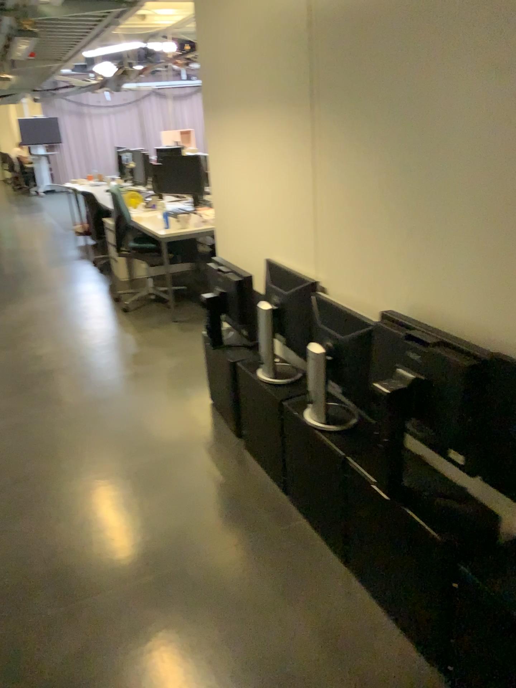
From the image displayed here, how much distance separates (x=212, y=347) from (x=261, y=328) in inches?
24.2

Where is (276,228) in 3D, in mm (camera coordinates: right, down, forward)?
(84, -454, 2408)

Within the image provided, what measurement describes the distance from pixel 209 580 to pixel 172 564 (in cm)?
17

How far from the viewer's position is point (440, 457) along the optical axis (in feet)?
5.36

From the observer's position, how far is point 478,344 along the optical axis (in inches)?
58.4

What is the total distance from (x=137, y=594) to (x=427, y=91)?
182cm

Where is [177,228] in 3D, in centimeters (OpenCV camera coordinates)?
(-68, -92, 486)

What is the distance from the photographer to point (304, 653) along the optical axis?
1.73 meters

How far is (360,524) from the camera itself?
188cm

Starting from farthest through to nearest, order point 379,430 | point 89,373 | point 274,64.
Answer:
point 89,373
point 274,64
point 379,430

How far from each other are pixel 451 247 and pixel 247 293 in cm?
122

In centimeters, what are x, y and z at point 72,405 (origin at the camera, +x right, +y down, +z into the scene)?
(-109, 41, 338)

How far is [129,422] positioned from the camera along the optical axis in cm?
315

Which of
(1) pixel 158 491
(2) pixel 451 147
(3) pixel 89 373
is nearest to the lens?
(2) pixel 451 147

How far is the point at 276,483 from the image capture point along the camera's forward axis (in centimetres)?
249

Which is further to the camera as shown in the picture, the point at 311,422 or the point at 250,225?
the point at 250,225

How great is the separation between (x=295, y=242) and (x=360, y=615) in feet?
4.47

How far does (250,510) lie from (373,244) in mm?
1225

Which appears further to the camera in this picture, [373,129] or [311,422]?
[311,422]

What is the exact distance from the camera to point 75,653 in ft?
5.84

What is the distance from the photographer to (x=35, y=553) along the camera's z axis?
2207 millimetres

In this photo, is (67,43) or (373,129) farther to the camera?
(67,43)

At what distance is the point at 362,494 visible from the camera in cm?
181
